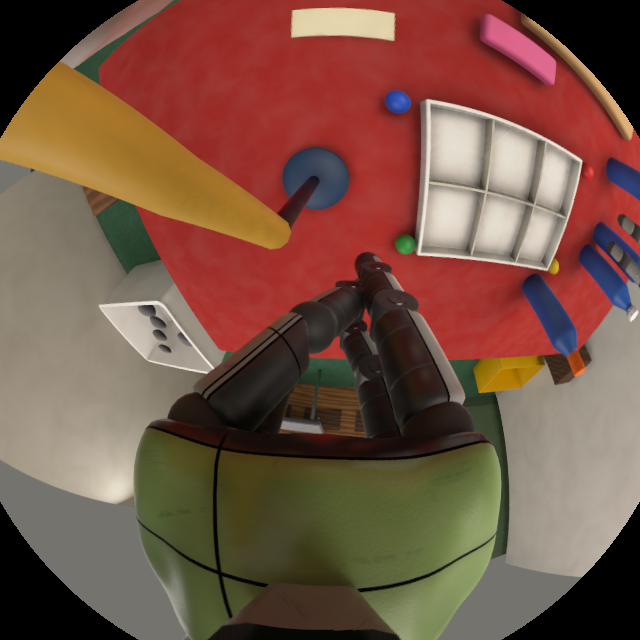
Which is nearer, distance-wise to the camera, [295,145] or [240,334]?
[295,145]

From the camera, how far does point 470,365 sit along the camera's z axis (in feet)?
6.01

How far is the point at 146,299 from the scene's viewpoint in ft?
3.26

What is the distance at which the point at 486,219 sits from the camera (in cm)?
24.2

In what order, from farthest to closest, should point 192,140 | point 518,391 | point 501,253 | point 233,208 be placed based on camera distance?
point 518,391 > point 501,253 > point 192,140 > point 233,208

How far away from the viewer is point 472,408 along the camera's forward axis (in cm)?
228.2

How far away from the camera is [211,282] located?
424mm

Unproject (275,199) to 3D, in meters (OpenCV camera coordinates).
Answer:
(-0.065, -0.175, 0.285)

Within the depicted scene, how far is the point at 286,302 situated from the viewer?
441mm

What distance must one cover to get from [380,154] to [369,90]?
0.09 metres

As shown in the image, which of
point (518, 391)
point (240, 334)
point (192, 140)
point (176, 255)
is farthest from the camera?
point (518, 391)

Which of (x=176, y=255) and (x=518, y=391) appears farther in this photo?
(x=518, y=391)

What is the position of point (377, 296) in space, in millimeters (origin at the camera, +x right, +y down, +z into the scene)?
(22, -9, 82)

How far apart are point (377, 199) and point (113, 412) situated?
2.44 meters

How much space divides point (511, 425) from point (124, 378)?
417.8 centimetres

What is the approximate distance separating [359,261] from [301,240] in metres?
0.24

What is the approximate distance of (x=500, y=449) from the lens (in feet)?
5.90

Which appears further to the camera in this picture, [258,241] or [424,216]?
[424,216]

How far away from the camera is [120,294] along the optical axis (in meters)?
1.13

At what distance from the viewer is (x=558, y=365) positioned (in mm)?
1000

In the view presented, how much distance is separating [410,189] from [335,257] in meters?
0.16

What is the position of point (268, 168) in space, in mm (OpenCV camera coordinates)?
(-71, -208, 249)

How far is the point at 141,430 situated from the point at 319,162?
2.65 metres
